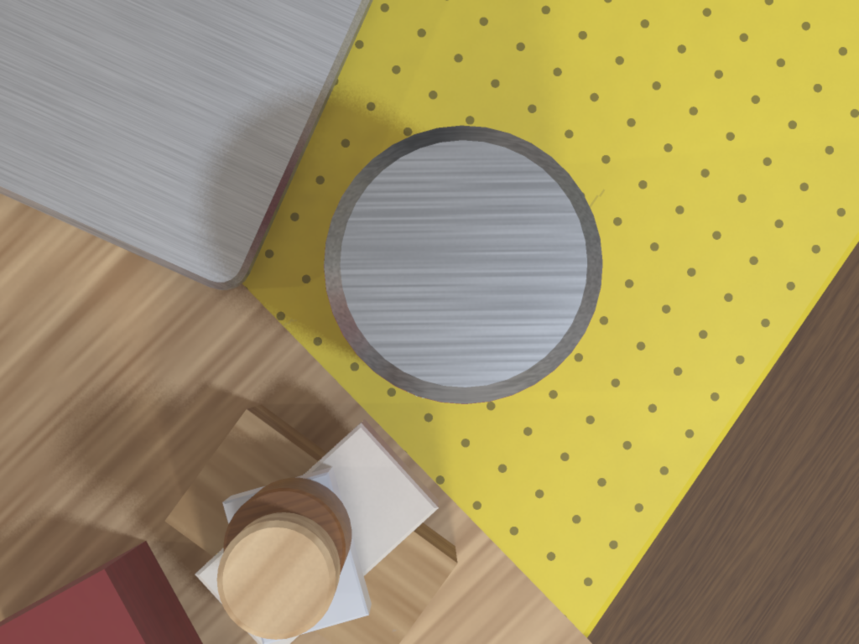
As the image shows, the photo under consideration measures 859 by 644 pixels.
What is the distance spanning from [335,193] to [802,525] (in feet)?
2.523

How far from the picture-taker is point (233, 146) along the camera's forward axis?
0.532 m

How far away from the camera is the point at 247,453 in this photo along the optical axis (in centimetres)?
49.9

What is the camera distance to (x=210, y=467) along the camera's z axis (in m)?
0.499

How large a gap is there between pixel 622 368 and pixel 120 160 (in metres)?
0.162

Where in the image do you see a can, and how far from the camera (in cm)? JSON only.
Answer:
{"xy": [463, 264], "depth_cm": 42.2}

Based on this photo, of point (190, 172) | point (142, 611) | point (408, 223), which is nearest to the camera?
point (408, 223)

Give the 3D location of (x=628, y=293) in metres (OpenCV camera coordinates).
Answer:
(0.060, -0.009, 0.544)

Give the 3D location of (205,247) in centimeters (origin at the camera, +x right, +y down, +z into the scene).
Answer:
(-6.6, -2.2, 53.1)

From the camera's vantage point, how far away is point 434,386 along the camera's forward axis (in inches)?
16.61

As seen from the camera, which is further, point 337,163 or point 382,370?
point 337,163

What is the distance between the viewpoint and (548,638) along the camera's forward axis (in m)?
0.542

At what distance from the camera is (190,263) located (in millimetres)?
531

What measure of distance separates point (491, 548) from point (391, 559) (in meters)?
0.053

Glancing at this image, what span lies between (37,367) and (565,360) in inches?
6.28

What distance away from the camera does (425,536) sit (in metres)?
0.509

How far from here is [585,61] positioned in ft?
1.787

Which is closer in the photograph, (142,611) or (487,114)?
(142,611)
